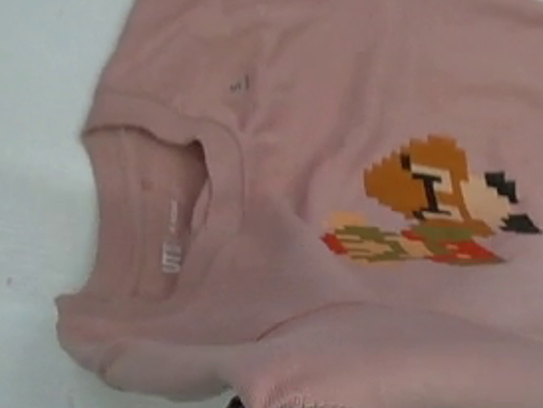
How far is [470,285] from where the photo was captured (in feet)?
1.603

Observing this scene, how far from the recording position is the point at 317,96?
0.525 meters

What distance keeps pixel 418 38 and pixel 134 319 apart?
0.283 metres

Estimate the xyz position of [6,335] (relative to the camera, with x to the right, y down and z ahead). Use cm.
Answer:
(-15.2, 7.6, 44.8)

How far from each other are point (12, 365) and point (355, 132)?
0.848ft

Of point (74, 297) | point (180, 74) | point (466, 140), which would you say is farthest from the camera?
point (466, 140)

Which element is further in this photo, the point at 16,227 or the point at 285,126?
the point at 285,126

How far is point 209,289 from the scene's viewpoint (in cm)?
43.9

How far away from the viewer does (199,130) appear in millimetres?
483

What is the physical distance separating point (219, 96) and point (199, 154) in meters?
0.042

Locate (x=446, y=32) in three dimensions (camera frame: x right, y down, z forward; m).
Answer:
(0.126, -0.122, 0.565)

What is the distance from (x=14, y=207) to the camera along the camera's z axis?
46.8cm

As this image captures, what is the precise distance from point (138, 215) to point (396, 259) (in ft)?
0.534

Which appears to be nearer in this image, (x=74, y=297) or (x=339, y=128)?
(x=74, y=297)

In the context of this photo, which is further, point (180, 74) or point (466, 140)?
point (466, 140)

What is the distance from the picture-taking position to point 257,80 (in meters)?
0.512

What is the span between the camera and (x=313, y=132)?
51.6cm

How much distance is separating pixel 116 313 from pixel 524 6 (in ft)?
1.219

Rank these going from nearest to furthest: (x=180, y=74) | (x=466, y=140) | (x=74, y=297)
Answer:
1. (x=74, y=297)
2. (x=180, y=74)
3. (x=466, y=140)

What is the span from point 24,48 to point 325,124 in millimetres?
193

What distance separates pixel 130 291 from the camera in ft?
1.483

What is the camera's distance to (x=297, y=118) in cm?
51.5

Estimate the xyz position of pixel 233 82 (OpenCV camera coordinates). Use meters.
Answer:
(-0.024, -0.077, 0.511)
